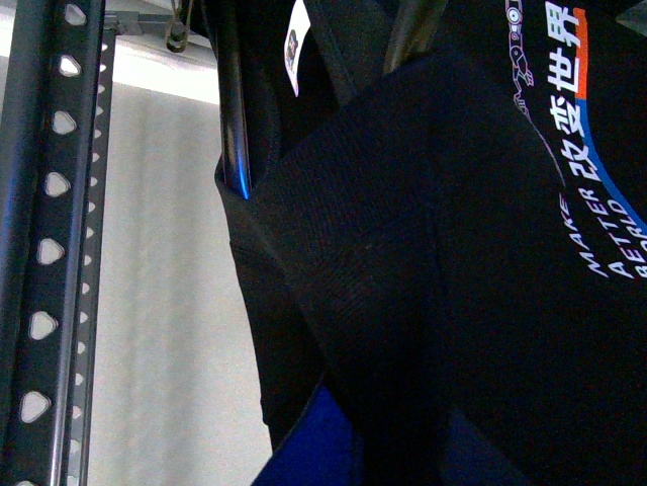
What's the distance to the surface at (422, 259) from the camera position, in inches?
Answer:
Around 2.6 inches.
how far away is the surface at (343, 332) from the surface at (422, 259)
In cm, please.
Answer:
Around 1.8 centimeters.
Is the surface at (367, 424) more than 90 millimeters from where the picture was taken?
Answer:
No.
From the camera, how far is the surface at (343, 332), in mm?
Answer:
Around 69 millimeters.
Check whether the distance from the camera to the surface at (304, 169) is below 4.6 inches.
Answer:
Yes.
